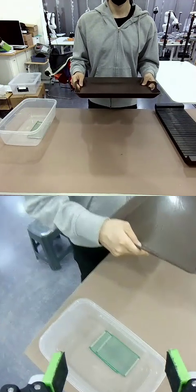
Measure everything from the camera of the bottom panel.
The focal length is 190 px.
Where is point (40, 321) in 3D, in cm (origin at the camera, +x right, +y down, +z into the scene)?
(-49.9, 23.2, 156.9)

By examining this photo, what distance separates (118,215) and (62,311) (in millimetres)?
363

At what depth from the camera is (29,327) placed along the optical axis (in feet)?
5.094

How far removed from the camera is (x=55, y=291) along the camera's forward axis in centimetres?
167.3

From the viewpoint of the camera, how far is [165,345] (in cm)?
56.7

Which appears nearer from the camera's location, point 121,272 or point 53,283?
point 121,272

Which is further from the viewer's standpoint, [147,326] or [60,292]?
[60,292]

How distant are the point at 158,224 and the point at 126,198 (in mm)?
194

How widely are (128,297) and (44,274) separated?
4.226ft

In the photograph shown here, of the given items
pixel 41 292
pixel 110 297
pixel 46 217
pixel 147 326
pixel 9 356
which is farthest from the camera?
pixel 41 292

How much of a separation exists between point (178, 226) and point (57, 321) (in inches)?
17.33

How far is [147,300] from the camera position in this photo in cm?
63.3

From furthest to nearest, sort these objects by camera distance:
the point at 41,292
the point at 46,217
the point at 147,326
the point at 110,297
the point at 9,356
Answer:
1. the point at 41,292
2. the point at 9,356
3. the point at 110,297
4. the point at 147,326
5. the point at 46,217

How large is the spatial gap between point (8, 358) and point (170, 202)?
1610mm

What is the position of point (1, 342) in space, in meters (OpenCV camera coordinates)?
(-0.872, 0.423, 1.508)

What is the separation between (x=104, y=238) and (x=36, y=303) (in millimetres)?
1336

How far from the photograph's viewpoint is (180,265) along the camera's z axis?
40.5 centimetres

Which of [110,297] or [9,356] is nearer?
[110,297]

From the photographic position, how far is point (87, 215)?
45.2cm

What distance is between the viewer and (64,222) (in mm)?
474

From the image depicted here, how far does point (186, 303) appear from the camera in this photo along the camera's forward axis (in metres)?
0.618

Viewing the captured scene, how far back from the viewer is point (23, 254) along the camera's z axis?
6.124ft

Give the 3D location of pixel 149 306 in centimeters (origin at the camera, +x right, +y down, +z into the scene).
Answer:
(17.6, 4.3, 62.4)
